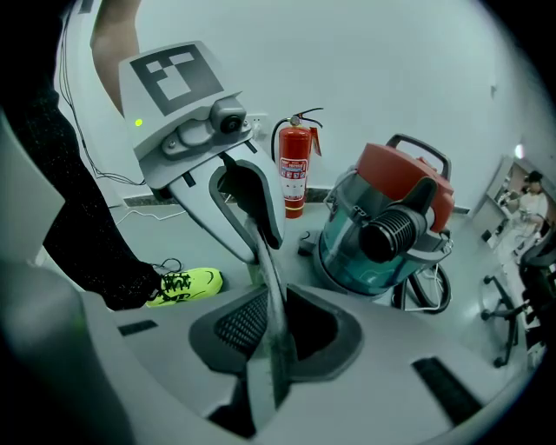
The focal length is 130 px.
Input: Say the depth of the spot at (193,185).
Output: Its depth is about 89 mm.
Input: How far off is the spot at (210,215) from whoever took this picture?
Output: Roughly 95 mm from the viewpoint.
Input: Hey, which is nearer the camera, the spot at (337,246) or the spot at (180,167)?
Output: It's the spot at (180,167).
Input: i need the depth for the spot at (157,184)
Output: 74 mm from the camera.
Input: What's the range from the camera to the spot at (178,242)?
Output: Roughly 539 mm.
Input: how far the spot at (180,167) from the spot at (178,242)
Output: I'd say 627 mm.
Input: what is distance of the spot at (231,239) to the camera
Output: The spot at (231,239) sits about 102 mm away.
